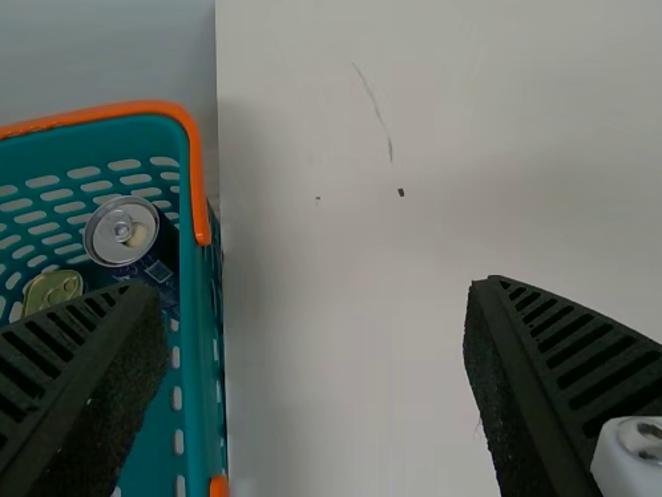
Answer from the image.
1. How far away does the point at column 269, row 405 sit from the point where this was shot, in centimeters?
about 31 centimeters
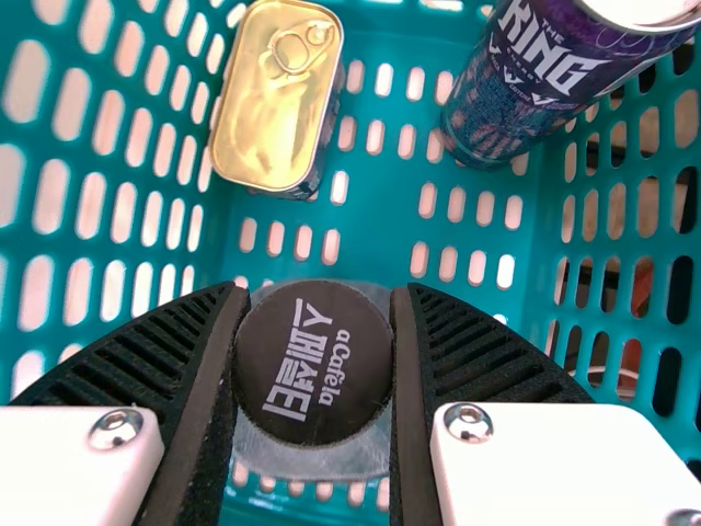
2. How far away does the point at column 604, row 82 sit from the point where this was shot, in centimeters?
about 14 centimeters
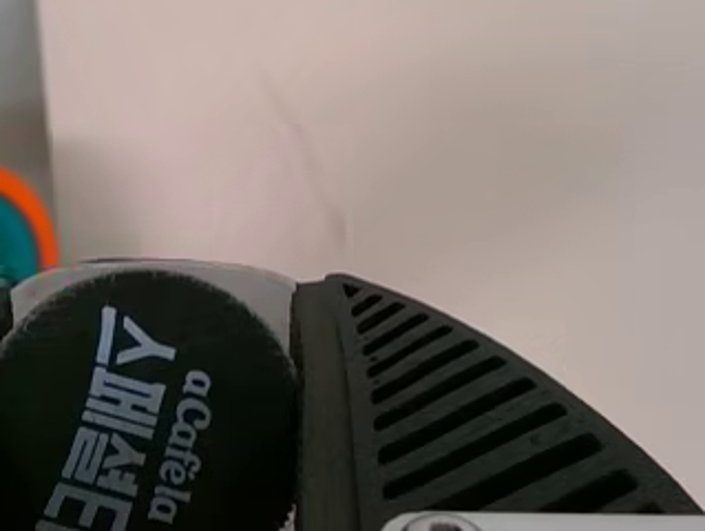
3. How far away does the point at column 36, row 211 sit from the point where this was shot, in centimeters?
about 33 centimeters
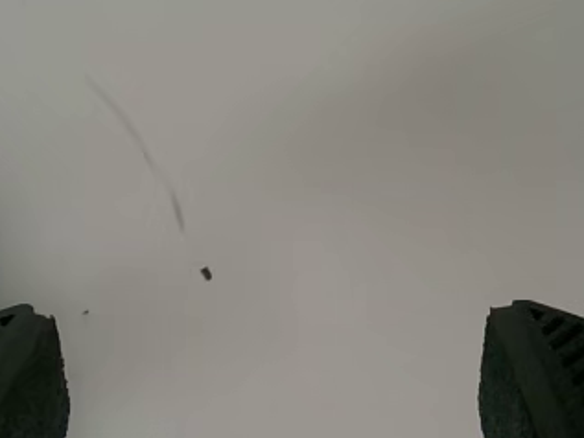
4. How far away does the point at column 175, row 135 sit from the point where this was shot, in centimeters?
about 36 centimeters
